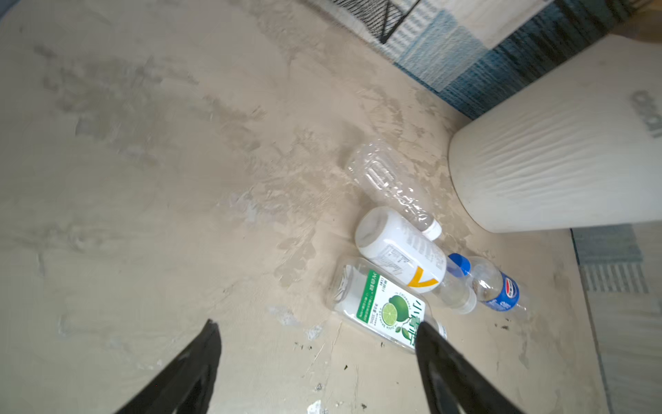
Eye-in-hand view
> Does the lime label at (391, 311) lie closer than 40 cm to the tips of the claw?
Yes
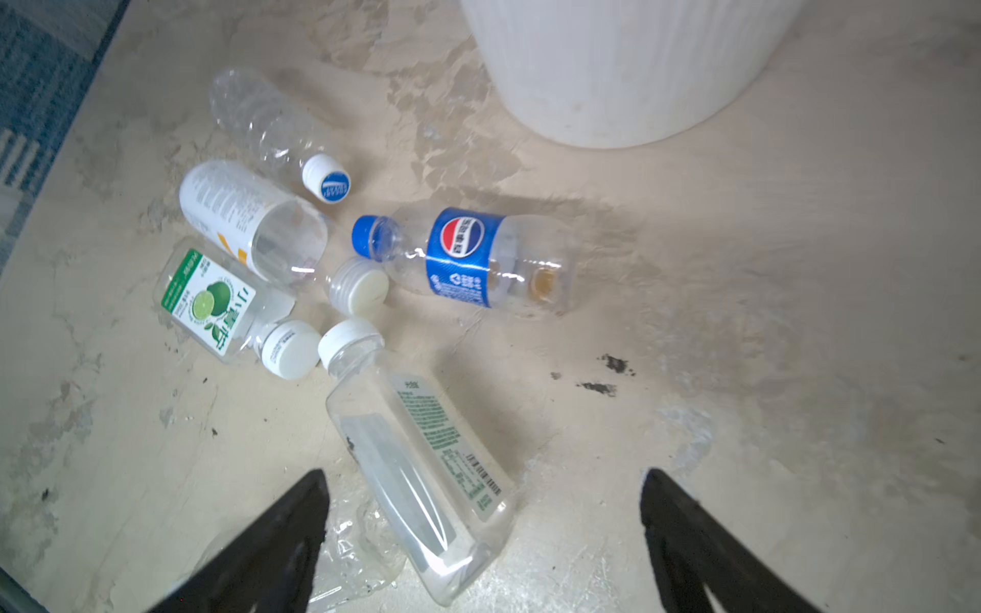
> Does the green-printed label at (206, 297) lie closer than 39 cm to the tips of the claw?
Yes
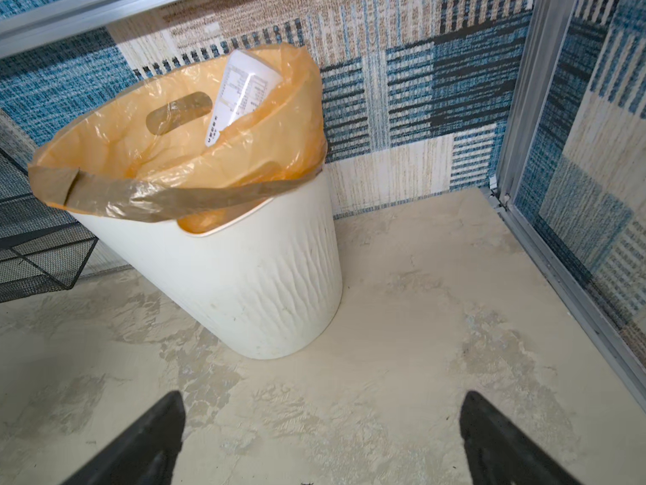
> Does the white bottle at (250, 80) lie closer than 50 cm to the tips of the claw?
Yes
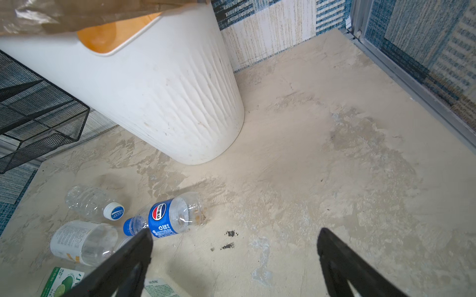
> Does the white bottle at (88, 200) lie closer than 17 cm to the tips of the claw?
No
